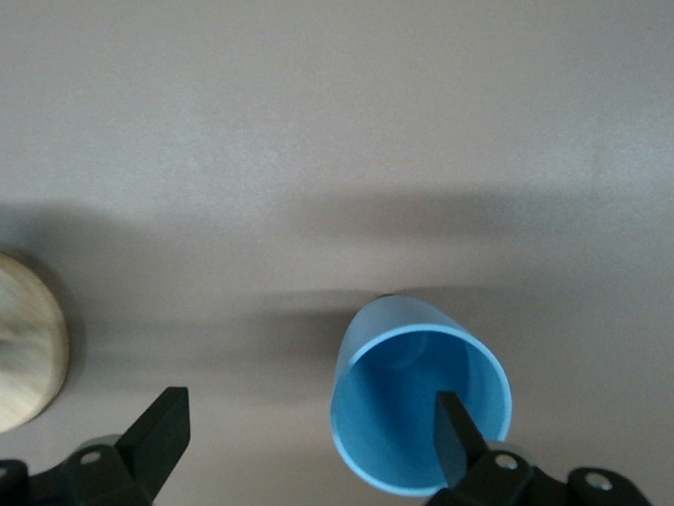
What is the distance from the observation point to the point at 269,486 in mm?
297

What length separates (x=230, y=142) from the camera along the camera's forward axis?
0.27m

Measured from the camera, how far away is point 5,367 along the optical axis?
10.76 inches

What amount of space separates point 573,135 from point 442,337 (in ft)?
0.50

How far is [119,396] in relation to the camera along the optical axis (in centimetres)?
28.9

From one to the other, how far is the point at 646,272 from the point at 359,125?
213 mm

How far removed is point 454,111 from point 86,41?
23.2cm

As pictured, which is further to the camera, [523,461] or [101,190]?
[101,190]

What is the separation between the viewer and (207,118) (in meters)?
0.26

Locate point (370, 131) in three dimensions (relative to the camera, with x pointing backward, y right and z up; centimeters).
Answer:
(-26.4, 2.1, 7.7)

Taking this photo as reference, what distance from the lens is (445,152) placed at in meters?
0.27

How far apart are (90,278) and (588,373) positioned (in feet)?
1.13

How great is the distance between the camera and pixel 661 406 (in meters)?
0.29

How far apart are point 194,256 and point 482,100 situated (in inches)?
8.25

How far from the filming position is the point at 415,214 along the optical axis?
27.0 cm

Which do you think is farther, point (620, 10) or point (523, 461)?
point (620, 10)

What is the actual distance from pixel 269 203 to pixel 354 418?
14.0cm

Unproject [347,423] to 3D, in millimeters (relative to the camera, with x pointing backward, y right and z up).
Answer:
(-202, 5, -83)

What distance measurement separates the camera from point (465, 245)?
27.3 cm

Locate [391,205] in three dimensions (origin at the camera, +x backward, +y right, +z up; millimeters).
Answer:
(-270, 35, 31)
